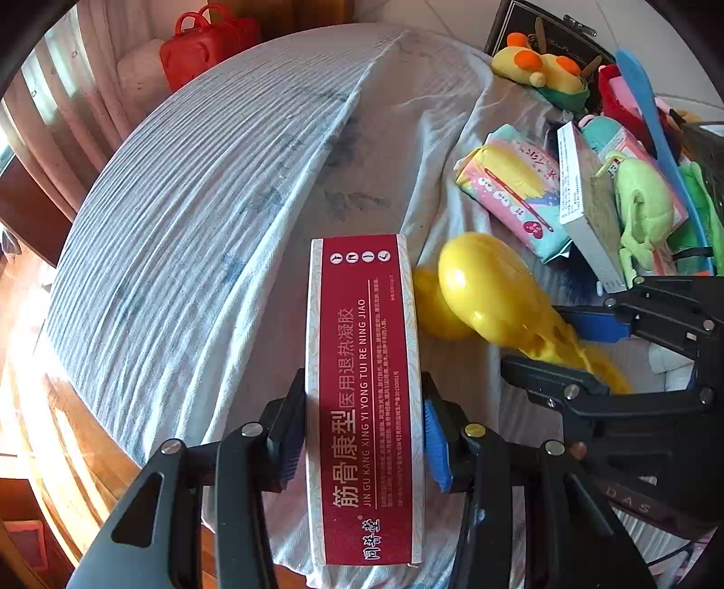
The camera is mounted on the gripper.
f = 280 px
> Could you work out the distance between the cloth-covered table seen at (203, 217) and the long red medicine box seen at (366, 385) in cm? Tell me briefly.
Close to 14.6 centimetres.
> What's the distance to the cloth-covered table seen at (203, 217) from the camera position in cm? Tell me briefly.
Maybe 15.4 centimetres.
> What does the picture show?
Black gripper jaws hold a long red box with Chinese text over a cloth-covered table, with a yellow object, a second gripper and assorted items to the right.
> Does the point at (238, 328) appear closer to the camera than the long red medicine box seen at (366, 385) in this picture?
No.
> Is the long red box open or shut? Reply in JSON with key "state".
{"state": "shut"}
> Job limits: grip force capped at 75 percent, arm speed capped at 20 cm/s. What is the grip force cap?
The grip force is capped at 75 percent.
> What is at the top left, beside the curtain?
a red bag with handles
